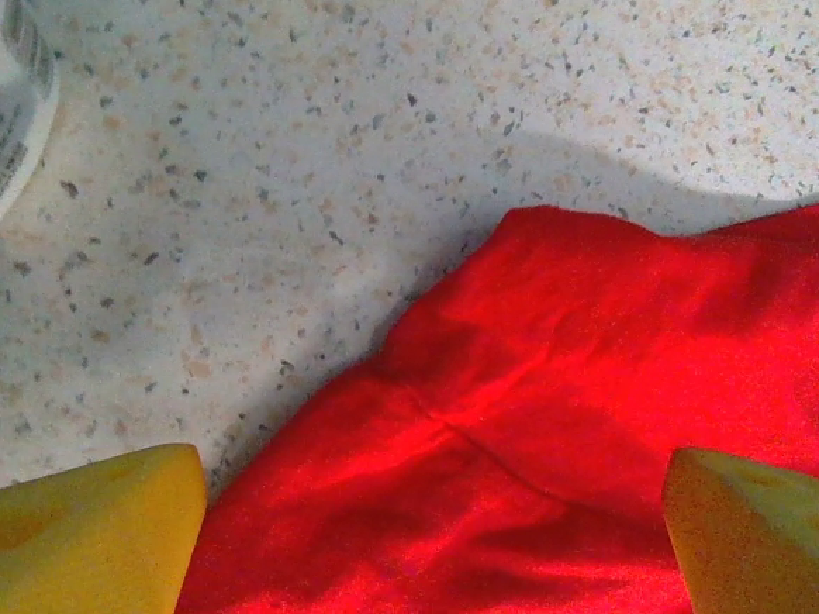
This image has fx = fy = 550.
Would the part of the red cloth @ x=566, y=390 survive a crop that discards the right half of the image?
no
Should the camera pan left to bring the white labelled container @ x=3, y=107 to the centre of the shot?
yes
